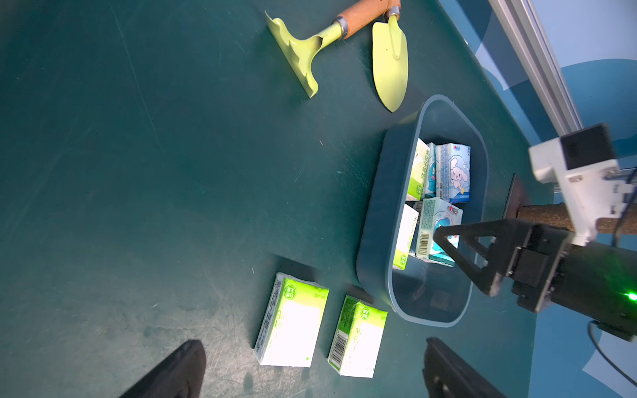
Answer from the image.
Input: distance camera the spot at (458, 82)
Measure in m.
Output: approx. 0.386 m
Input: Can you tell if the spot at (111, 263) is more than 0.3 m away from the camera? (yes/no)
Output: no
Input: i need the depth for the spot at (532, 301)
Measure in m.
Output: approx. 0.175 m
Input: Tell me the distance from the viewpoint to the spot at (478, 312). Measure in m.
Output: approx. 0.424 m
Input: Estimate how far from the lens the spot at (87, 210) is. Measure in m.
Output: approx. 0.151 m
